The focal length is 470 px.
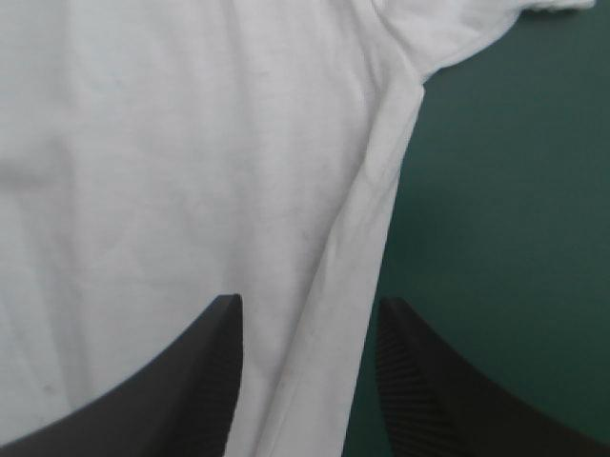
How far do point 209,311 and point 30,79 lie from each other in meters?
0.131

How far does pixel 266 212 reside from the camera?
0.183m

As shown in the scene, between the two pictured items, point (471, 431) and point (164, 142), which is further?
point (164, 142)

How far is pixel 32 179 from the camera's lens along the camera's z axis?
0.613 ft

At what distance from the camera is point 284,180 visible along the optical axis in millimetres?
181

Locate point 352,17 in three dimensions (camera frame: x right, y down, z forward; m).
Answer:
(0.018, -0.069, 0.172)

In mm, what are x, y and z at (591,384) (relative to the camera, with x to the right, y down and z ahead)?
(111, 69, 183)

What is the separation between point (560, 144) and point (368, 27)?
8.1cm

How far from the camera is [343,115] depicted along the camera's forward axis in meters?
0.176

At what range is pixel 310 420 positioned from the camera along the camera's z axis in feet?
0.624

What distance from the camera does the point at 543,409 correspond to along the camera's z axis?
18.6cm

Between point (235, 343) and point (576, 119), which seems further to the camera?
point (576, 119)

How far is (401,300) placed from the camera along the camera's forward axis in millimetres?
116

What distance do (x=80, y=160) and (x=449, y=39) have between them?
0.477 ft

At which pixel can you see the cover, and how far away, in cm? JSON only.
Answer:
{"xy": [219, 190], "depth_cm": 18.3}

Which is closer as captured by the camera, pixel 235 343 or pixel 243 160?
pixel 235 343

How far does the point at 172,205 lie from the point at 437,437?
138 mm

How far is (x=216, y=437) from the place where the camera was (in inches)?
3.79
